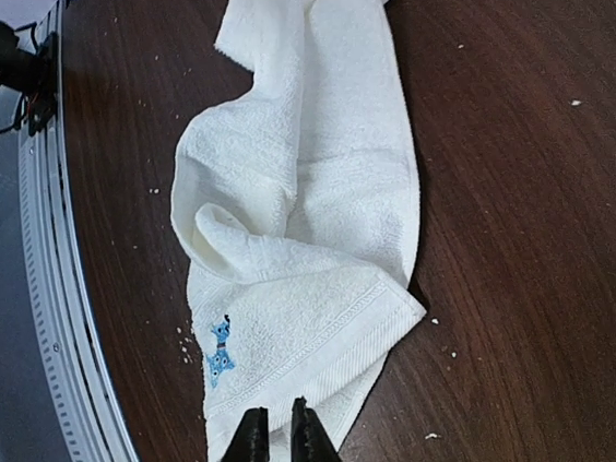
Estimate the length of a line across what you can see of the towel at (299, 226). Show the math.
Real size ≈ 14.0 cm
Edge pixels: (175, 231), (419, 222)
Size in pixels = √((419 − 175)² + (231 − 222)²) = 244 px
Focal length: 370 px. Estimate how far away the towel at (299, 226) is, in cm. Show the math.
Distance from the camera = focal length × real size ÷ size in pixels = 370 × 14.0 ÷ 244 = 21.2 cm
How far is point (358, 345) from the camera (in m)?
0.193
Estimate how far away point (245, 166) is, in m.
0.227
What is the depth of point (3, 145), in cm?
52.5
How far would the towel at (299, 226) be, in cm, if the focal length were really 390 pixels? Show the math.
Distance from the camera = focal length × real size ÷ size in pixels = 390 × 14.0 ÷ 244 = 22.4 cm
